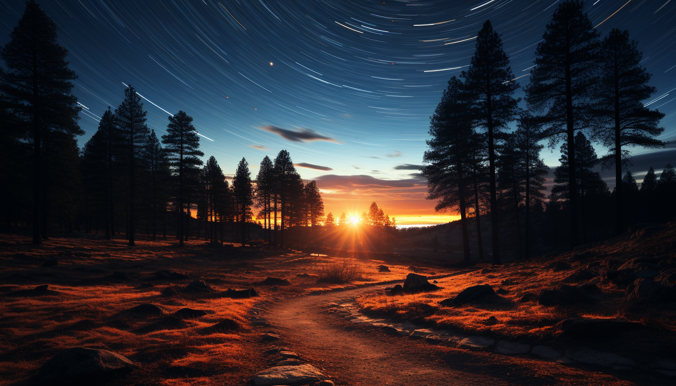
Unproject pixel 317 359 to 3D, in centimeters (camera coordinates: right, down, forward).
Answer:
(-50, 397, 709)

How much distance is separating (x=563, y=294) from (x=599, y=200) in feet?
212

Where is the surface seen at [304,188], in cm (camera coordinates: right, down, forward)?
(-778, -102, 6821)

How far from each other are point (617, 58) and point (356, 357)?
26.5 meters

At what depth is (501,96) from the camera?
2107cm

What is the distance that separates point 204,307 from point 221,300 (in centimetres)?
197

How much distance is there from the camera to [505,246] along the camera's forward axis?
6667cm

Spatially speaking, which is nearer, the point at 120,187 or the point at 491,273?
the point at 491,273

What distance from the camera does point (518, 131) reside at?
107 feet

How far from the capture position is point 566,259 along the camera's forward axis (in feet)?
46.6

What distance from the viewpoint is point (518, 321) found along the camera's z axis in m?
7.61

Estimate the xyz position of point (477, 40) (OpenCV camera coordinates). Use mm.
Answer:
(10342, -11360, 21376)

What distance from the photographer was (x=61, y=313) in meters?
9.53

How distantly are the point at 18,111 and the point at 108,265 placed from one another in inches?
556

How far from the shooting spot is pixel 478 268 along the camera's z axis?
24.5 meters

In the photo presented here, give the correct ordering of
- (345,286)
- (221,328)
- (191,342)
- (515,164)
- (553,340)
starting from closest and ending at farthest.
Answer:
(553,340) < (191,342) < (221,328) < (345,286) < (515,164)

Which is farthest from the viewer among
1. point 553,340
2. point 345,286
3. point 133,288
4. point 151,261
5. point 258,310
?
point 151,261

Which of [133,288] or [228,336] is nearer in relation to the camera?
[228,336]

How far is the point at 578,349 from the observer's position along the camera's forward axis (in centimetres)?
591

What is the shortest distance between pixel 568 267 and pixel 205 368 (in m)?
14.1

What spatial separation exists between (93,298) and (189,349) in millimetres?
8362

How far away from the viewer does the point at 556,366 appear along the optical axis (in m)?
5.55

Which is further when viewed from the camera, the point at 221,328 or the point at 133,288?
the point at 133,288
